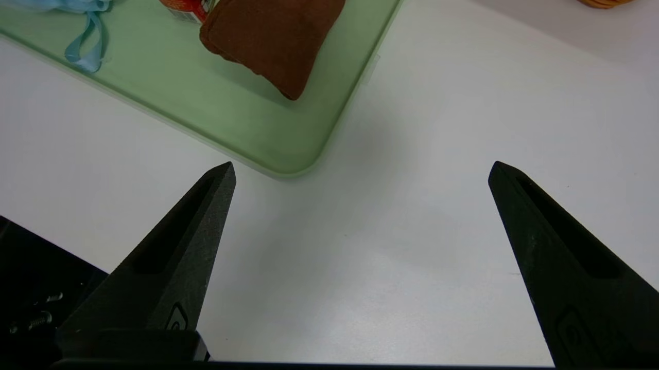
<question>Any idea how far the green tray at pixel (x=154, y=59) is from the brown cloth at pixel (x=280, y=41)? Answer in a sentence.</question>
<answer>The Euclidean distance from the green tray at pixel (x=154, y=59) to the brown cloth at pixel (x=280, y=41) measures 5.3 in.</answer>
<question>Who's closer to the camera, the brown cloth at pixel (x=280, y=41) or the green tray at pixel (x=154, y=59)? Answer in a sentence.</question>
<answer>Looking at the brown cloth at pixel (x=280, y=41) and the green tray at pixel (x=154, y=59), the camera sits closer to the brown cloth.</answer>
